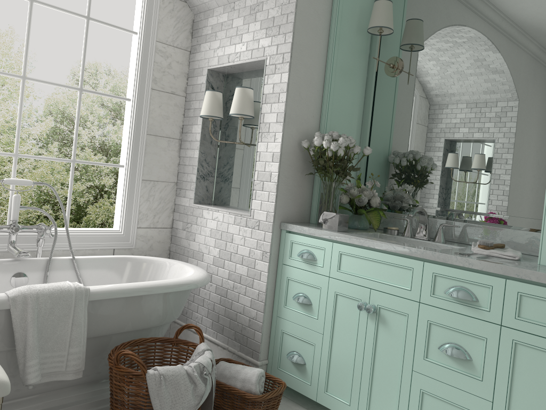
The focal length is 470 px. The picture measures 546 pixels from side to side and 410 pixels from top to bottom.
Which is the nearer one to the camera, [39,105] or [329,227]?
[329,227]

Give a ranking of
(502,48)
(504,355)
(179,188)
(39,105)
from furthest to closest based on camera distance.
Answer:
(39,105) → (179,188) → (502,48) → (504,355)

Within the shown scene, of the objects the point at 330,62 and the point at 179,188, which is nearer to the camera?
the point at 330,62

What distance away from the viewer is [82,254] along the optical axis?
3492 mm

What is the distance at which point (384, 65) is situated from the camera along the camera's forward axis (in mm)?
3530

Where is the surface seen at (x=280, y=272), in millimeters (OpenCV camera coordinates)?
(48, 585, 3165)

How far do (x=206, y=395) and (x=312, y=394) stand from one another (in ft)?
3.08

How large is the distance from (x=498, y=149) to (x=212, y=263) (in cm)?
212

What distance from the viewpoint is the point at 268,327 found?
3179 millimetres

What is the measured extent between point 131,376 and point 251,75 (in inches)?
92.8

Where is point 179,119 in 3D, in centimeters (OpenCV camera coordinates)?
(-79, -55, 397)

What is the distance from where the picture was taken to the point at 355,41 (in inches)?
138

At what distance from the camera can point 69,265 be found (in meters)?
3.15

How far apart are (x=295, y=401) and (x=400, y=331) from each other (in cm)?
101

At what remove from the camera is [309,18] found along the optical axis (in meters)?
3.22

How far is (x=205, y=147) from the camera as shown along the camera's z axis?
3838mm

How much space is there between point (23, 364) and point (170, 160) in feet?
6.83

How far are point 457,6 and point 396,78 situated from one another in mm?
605

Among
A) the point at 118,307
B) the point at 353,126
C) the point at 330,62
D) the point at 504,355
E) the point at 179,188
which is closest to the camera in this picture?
the point at 504,355

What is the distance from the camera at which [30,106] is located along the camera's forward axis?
7.86 metres

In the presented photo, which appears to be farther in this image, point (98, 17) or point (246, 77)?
point (98, 17)

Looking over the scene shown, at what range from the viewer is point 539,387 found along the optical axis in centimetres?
201

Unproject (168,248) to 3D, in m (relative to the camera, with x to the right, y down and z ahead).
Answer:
(-0.89, 0.54, 3.99)
